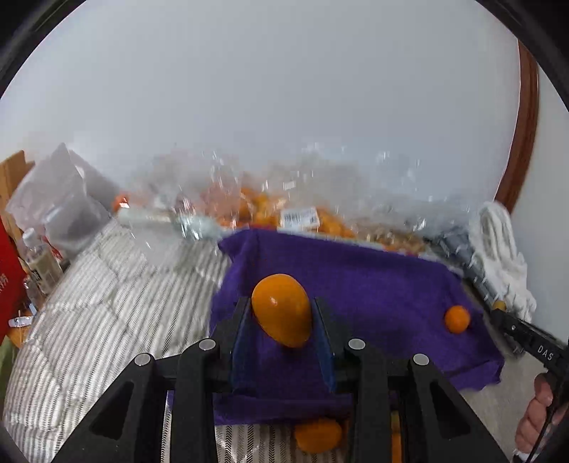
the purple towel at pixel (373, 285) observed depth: 0.273 m
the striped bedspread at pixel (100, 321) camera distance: 0.152 m
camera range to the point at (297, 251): 0.273 m
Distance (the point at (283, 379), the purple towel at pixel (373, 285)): 0.179 m
